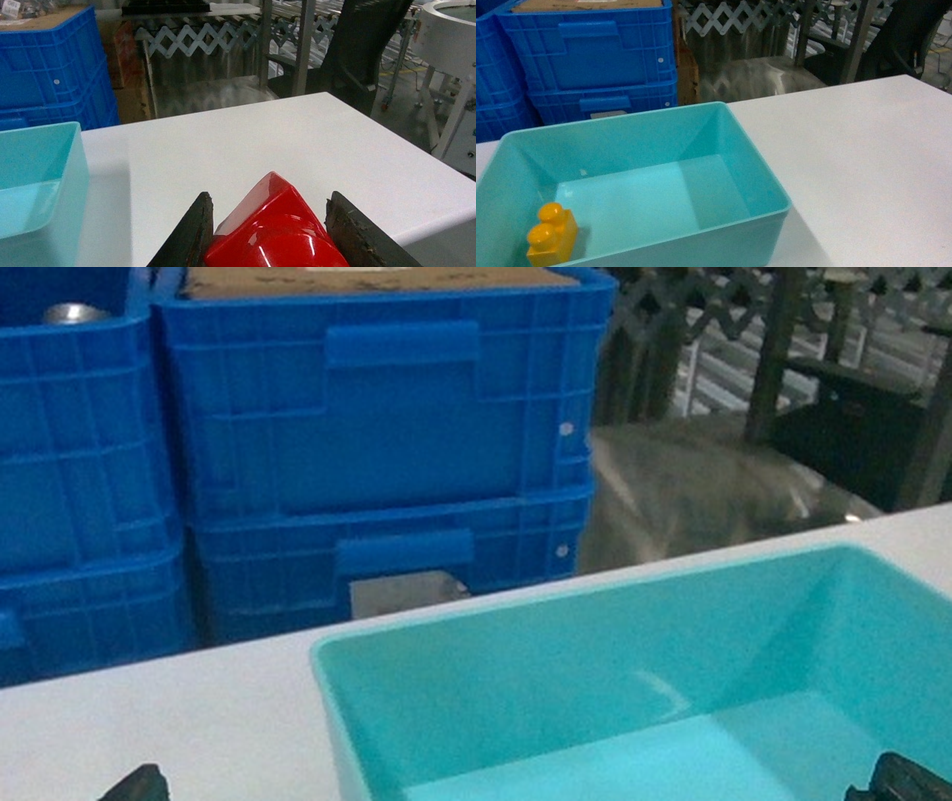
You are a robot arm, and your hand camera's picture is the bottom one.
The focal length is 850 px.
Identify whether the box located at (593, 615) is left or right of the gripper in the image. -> Right for the box located at (593, 615).
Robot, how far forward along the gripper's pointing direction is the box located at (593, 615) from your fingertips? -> 293 millimeters forward.
